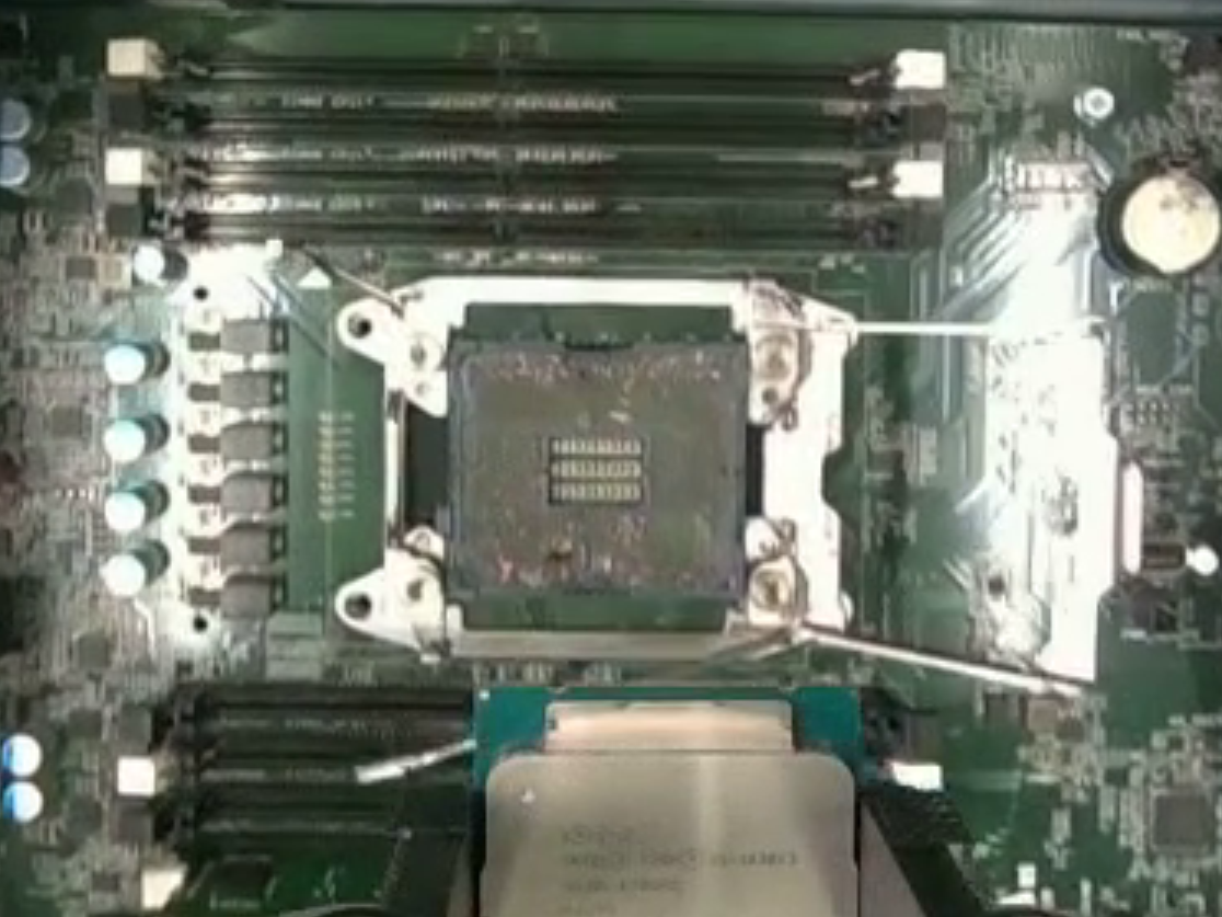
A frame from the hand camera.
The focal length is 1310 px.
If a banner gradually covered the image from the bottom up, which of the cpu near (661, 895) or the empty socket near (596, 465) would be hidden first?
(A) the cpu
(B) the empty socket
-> A
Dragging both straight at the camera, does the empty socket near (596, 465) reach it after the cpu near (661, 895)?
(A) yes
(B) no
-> A
